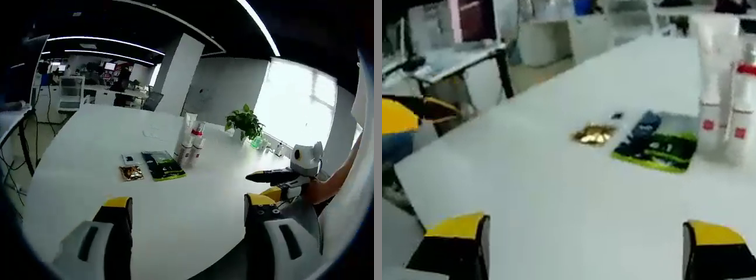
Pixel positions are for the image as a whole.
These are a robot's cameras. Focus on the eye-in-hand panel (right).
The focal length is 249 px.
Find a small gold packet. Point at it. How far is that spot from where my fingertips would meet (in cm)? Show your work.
Where the fingertips would meet: pixel (600, 208), depth ≈ 12.8 cm
Small gold packet: pixel (596, 132), depth ≈ 42.4 cm
Forward = object depth − fingertip depth = 42.4 − 12.8 = 29.6 cm
Right of the fingertips ≈ 1.8 cm
Down from the fingertips ≈ -1.2 cm
Total distance = √(forward² + right² + down²) = √(29.6² + 1.8² + (-1.2)²) = 29.7 cm
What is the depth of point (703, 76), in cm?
29.0
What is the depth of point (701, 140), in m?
0.304
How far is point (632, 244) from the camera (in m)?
0.215
